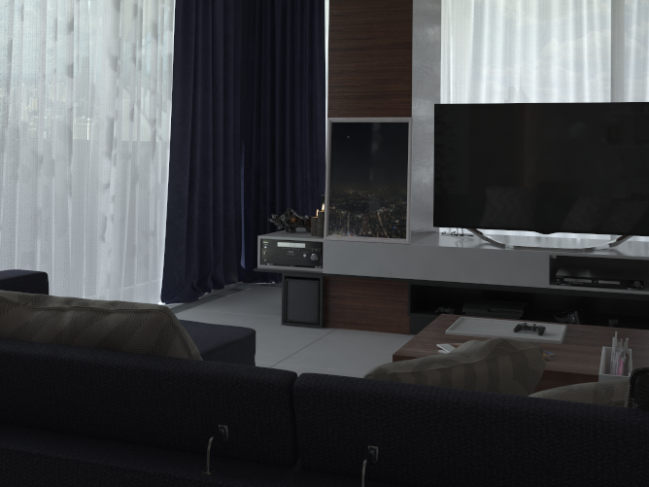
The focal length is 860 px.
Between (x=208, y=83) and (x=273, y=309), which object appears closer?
(x=273, y=309)

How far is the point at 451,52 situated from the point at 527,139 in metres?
1.65

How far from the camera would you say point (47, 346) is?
1.70 m

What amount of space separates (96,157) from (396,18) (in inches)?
74.0

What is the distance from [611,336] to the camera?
324 cm

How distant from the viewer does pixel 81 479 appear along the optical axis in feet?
5.18

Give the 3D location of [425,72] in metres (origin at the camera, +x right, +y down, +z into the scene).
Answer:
(0.60, -1.01, 5.04)

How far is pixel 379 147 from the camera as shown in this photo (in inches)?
190

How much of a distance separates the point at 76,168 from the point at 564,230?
2.67 meters

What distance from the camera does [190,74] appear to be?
568 centimetres

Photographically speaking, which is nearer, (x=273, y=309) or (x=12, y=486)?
(x=12, y=486)

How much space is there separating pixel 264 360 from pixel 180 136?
2.03 metres

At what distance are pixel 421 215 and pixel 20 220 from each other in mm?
2230

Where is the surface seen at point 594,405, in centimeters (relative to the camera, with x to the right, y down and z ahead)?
(41, 25, 138)

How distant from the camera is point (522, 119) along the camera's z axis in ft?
15.5

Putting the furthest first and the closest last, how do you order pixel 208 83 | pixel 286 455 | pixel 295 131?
pixel 295 131, pixel 208 83, pixel 286 455

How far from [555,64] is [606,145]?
5.12 ft

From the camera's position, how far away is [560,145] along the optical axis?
4.66m

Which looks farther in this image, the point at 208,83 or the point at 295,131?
the point at 295,131

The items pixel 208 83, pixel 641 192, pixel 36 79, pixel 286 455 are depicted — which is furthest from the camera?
pixel 208 83

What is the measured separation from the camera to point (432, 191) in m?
5.35

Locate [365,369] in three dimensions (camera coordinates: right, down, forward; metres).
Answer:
(0.19, 0.58, 4.08)

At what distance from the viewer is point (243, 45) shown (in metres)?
6.55
